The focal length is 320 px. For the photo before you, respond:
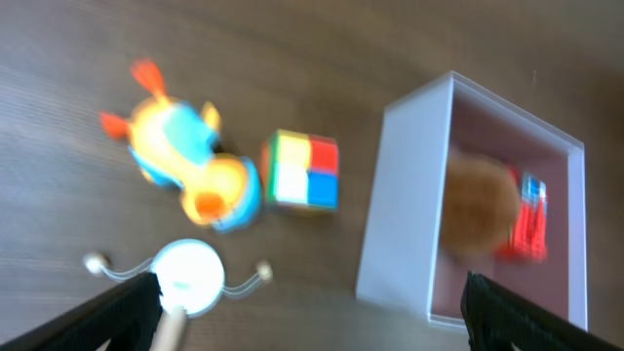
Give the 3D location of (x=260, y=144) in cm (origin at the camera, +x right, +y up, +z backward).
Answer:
(-4.6, 2.8, -28.0)

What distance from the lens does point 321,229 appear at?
0.956 ft

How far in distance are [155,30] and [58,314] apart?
0.720 ft

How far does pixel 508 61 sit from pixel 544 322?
50.0 centimetres

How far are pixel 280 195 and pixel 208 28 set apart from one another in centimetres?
16.7

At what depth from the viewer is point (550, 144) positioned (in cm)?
32.8

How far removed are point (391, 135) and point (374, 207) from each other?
0.075 metres

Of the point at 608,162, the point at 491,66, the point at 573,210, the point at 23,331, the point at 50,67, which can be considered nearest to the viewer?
the point at 23,331

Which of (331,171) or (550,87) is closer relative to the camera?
(331,171)

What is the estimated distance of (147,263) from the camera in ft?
0.753

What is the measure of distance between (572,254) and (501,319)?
316mm

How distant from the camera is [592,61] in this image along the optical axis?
1.850 ft

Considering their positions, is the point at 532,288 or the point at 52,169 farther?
the point at 532,288

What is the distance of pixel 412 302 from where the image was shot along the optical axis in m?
0.226

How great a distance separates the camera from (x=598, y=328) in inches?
17.50

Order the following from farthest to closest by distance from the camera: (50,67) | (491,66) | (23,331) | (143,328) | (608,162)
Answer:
(608,162) > (491,66) > (50,67) > (23,331) > (143,328)

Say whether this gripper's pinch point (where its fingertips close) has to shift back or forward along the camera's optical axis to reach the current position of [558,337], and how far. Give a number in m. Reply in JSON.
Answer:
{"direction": "back", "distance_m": 0.036}

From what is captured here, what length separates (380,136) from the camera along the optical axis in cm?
33.7

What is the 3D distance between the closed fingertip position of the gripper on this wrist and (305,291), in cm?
19.2

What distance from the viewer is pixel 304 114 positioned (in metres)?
0.304

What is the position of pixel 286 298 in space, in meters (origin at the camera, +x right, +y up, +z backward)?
(-0.022, -0.104, -0.268)

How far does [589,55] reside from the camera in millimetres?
562

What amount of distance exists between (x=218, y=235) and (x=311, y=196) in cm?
8.3

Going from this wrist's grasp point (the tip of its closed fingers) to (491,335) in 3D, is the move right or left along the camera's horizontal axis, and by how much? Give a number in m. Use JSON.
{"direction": "right", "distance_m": 0.047}

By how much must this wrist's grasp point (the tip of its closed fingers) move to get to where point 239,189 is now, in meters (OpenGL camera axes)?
(-0.049, 0.024, -0.122)

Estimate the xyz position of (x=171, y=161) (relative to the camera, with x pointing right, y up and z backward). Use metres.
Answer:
(-0.092, 0.010, -0.206)

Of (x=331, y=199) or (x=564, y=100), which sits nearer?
(x=331, y=199)
